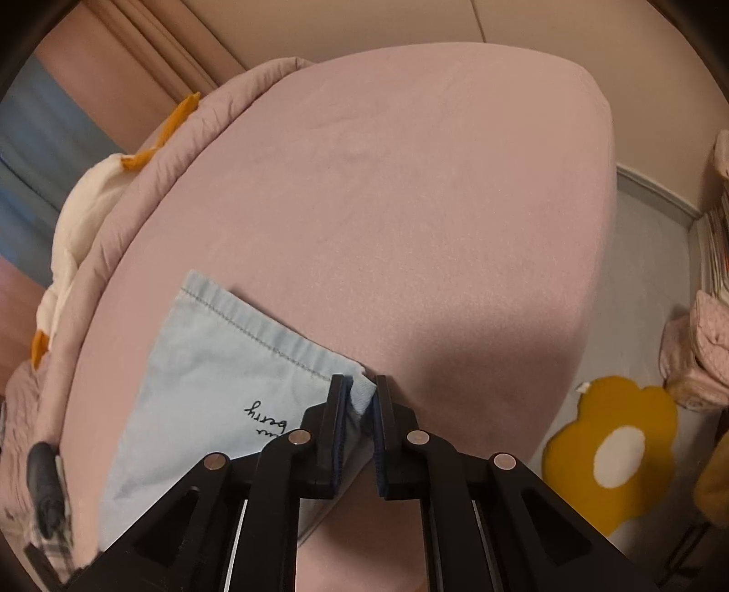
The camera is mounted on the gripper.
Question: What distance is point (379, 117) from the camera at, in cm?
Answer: 20.2

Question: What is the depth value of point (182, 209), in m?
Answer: 0.320

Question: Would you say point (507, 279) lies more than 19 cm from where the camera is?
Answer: No

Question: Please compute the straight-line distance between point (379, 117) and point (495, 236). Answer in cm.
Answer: 16.4

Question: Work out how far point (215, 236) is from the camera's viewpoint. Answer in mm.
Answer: 226

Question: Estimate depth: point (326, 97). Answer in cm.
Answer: 27.7

